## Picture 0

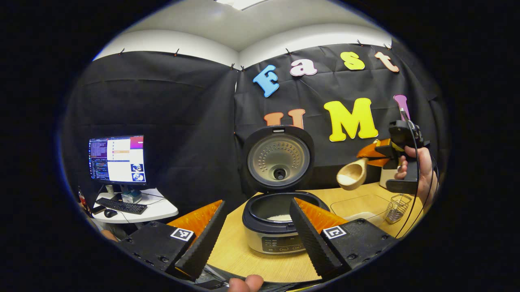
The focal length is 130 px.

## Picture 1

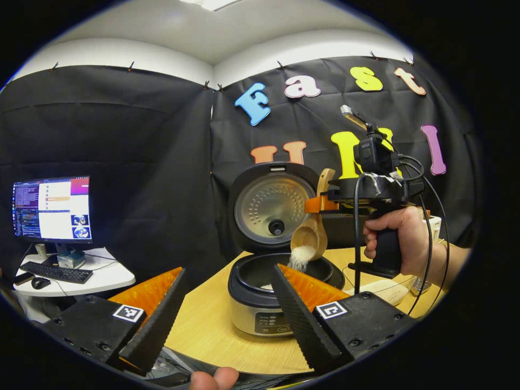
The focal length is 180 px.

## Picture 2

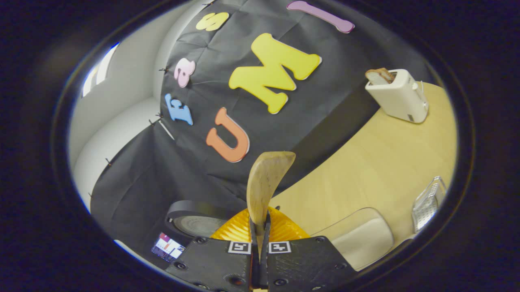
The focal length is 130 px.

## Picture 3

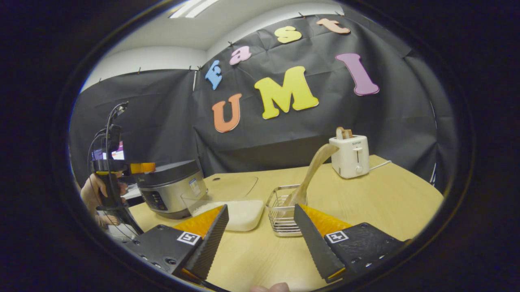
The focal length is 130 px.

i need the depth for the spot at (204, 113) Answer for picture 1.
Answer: 102.9 centimetres
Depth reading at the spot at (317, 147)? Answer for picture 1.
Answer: 80.3 centimetres
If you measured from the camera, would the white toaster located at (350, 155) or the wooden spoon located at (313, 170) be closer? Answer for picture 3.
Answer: the wooden spoon
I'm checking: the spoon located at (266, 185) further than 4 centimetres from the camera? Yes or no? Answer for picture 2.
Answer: yes
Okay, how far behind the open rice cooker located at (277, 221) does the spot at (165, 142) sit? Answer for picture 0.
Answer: 45.7 centimetres
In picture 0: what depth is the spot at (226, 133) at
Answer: 103.0 centimetres
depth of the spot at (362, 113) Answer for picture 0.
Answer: 56.6 centimetres
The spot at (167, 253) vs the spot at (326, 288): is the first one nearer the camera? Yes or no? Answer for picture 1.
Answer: no
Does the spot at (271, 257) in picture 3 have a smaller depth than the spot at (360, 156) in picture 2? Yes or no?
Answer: yes
